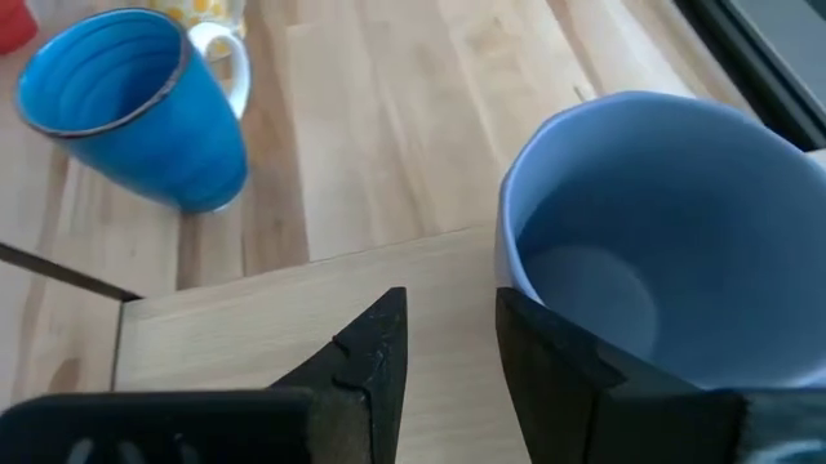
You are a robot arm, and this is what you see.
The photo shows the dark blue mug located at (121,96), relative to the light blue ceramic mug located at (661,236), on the left.
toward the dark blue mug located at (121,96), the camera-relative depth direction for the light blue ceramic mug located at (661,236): farther
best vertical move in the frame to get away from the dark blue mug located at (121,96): down
